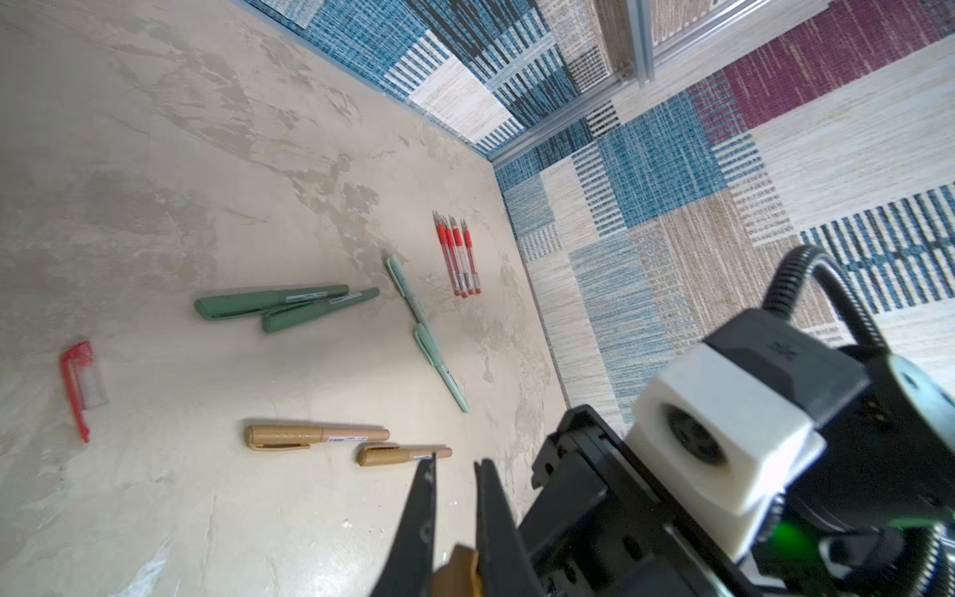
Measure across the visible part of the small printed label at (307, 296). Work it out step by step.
Real size ≈ 3.8 cm
Edge pixels: (286, 300), (326, 294)
Apparent size = √((326 - 286)² + (300 - 294)²) = 40 px
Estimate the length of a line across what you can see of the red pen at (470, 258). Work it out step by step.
Real size ≈ 13.8 cm
Edge pixels: (463, 220), (478, 293)
Apparent size = √((478 - 463)² + (293 - 220)²) = 75 px
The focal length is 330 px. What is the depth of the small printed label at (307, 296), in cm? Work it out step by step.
Distance from the camera = focal length × real size / apparent size = 330 × 3.8 / 40 = 31.4 cm
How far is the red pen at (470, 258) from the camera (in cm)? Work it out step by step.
Distance from the camera = focal length × real size / apparent size = 330 × 13.8 / 75 = 60.7 cm
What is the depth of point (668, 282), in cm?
72.6
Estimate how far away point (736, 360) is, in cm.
9.4
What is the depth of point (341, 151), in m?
0.43
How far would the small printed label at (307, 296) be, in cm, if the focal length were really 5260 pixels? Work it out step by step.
Distance from the camera = focal length × real size / apparent size = 5260 × 3.8 / 40 = 499.7 cm
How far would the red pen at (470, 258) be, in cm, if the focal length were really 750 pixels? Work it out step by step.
Distance from the camera = focal length × real size / apparent size = 750 × 13.8 / 75 = 138.0 cm
